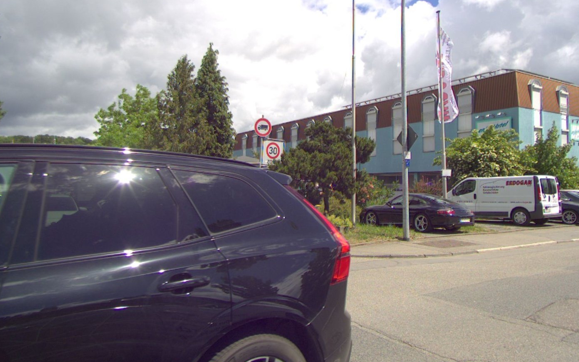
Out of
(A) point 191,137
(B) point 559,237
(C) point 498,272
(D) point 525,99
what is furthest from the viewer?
(D) point 525,99

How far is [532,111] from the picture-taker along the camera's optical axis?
120ft

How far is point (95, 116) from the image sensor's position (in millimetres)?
41801

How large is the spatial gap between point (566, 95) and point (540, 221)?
94.6 feet

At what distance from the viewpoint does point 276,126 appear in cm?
6309

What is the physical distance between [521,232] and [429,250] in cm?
596

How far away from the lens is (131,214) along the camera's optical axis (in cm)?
213

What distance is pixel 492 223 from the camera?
55.2 feet

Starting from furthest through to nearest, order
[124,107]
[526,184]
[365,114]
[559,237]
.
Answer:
[365,114], [124,107], [526,184], [559,237]

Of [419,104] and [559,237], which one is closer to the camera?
[559,237]

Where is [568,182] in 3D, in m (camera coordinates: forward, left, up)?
(27.56, -17.67, -0.09)

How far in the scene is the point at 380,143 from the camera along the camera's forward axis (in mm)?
46236

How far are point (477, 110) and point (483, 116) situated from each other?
0.80 m

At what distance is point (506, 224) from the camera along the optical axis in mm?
16530

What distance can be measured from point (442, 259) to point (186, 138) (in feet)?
72.3

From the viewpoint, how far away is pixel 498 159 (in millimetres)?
25362

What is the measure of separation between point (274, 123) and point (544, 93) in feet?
119

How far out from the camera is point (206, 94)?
3093 cm

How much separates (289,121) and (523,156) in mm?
37637

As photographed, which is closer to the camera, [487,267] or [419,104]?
[487,267]

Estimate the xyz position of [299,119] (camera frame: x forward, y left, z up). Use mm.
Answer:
(59006, -1331, 8396)

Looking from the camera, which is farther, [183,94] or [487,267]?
[183,94]

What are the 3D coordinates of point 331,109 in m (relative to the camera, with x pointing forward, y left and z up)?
(53.66, -5.25, 8.87)
